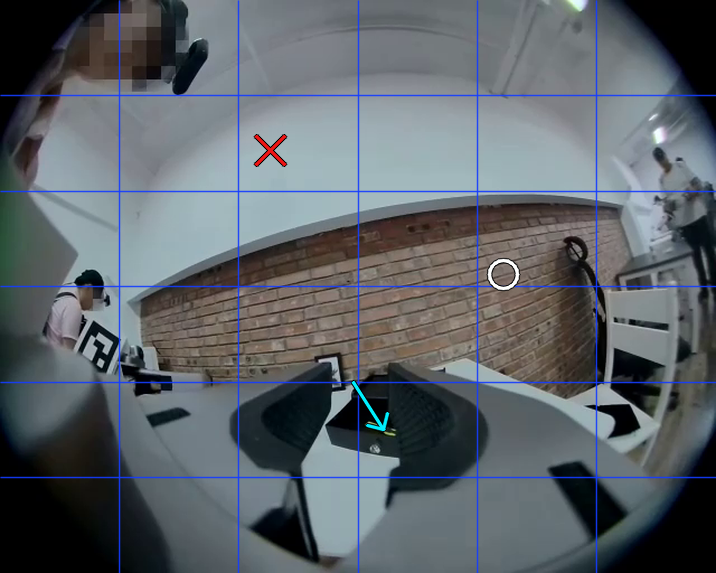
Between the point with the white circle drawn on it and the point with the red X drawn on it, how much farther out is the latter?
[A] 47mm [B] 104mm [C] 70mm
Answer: B
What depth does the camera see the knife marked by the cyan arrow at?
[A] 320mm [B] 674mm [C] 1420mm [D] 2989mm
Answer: A
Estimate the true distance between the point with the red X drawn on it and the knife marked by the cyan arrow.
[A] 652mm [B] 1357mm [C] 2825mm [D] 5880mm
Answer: B
